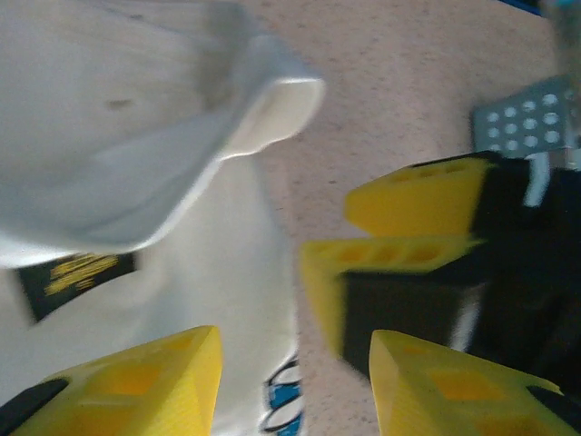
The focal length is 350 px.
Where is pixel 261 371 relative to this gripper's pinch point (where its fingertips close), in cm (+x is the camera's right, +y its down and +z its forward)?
(-1.4, 3.3, 6.1)

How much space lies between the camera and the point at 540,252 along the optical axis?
0.086 meters

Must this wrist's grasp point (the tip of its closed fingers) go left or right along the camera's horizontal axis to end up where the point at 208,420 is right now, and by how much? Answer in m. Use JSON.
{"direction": "left", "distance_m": 0.021}

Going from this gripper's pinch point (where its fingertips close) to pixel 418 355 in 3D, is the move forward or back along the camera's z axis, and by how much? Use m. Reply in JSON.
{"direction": "back", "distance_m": 0.019}

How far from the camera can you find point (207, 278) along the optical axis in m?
0.150

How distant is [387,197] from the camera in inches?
6.27

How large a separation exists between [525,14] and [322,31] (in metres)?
0.314

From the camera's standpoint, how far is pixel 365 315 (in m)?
0.102

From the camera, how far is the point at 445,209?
14.9 centimetres

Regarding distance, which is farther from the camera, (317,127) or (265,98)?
(317,127)

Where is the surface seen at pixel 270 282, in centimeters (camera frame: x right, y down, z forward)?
(-0.9, 3.0, 16.3)

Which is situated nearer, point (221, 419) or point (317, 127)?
point (221, 419)

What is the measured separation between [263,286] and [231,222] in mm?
32

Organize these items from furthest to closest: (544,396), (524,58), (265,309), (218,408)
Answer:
(524,58), (265,309), (218,408), (544,396)

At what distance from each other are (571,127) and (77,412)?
13.50 inches

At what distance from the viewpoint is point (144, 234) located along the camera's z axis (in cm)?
10.0

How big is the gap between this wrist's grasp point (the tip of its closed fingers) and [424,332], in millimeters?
34

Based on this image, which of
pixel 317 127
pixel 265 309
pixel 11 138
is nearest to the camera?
pixel 11 138

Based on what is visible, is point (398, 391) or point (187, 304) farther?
point (187, 304)

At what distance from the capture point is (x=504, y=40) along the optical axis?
38.3 cm

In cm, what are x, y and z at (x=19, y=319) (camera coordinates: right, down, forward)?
(-9.4, 3.5, 12.2)

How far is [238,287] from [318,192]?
0.110 meters

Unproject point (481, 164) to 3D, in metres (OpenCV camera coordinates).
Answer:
(0.076, -0.021, 0.140)

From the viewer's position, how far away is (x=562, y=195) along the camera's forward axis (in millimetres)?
107

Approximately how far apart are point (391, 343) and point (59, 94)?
12.7 centimetres

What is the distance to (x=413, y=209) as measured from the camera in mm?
156

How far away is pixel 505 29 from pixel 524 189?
35.3 cm
